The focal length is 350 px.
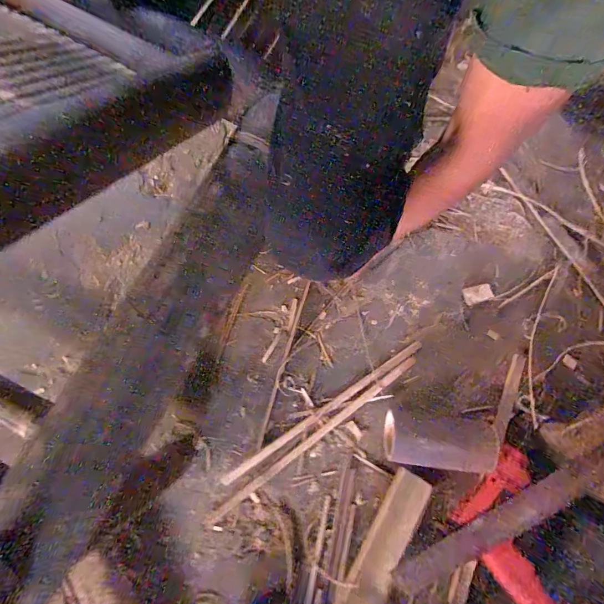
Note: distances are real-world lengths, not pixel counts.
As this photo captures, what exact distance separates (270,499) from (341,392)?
212 mm

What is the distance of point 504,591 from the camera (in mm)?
499

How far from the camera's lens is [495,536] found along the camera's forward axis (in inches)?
20.65

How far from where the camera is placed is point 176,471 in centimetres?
59.6

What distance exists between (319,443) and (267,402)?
0.11m

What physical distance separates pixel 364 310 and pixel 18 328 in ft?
1.97

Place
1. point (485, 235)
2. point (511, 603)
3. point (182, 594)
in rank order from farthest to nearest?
point (485, 235) → point (182, 594) → point (511, 603)

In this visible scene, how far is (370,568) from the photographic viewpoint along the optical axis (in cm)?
54.8

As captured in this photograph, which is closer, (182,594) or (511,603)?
(511,603)

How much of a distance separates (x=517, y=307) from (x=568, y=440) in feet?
0.76

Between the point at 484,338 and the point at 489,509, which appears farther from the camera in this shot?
the point at 484,338

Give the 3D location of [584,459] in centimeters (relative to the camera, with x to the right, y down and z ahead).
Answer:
(40.3, 22.4, 50.2)

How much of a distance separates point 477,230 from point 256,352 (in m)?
0.49

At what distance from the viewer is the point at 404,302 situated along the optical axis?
66.9 cm

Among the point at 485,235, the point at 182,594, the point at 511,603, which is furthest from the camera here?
the point at 485,235

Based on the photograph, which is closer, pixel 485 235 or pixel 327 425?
pixel 327 425

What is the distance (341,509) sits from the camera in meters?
0.58

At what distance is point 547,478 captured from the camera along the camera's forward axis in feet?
1.74

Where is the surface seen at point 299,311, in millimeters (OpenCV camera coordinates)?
(-5, 18, 647)

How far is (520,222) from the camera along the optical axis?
2.259 feet

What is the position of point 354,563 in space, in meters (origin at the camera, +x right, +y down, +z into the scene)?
(0.083, 0.408, 0.551)

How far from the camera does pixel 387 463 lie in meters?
0.58

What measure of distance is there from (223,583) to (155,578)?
0.10m
